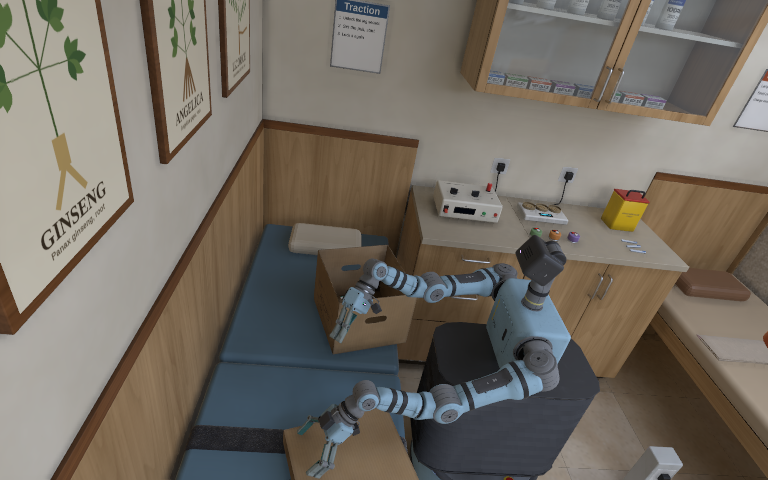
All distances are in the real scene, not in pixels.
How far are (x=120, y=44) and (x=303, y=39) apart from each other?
127.3 cm

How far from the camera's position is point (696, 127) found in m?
2.176

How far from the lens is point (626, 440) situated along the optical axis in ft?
7.233

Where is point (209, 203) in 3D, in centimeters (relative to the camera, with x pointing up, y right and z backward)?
(11.0, -52.8, -135.8)

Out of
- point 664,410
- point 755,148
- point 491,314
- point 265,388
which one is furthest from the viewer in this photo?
point 664,410

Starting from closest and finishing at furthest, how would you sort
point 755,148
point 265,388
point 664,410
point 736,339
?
point 265,388 → point 736,339 → point 755,148 → point 664,410

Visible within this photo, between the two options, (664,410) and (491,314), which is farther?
(664,410)

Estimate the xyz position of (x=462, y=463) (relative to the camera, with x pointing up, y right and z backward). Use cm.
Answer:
(-81.3, 28.6, -163.5)

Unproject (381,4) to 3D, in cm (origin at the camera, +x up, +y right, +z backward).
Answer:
(95.9, -1.0, -182.8)

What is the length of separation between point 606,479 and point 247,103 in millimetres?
2227

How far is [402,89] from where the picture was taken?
2023mm

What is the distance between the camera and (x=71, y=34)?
0.581 meters

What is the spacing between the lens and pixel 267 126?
2.082 m

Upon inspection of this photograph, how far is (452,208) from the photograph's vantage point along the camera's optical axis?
2002 mm

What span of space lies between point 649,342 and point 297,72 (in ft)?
8.680

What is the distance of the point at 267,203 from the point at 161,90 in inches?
56.40

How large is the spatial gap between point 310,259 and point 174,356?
0.969 meters

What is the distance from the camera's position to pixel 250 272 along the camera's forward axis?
6.355 ft

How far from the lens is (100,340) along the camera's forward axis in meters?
0.777

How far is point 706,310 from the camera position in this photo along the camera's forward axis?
2.222m

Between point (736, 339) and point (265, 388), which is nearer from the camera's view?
point (265, 388)

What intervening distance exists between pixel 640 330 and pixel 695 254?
724 mm

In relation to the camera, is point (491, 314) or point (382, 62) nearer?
point (491, 314)
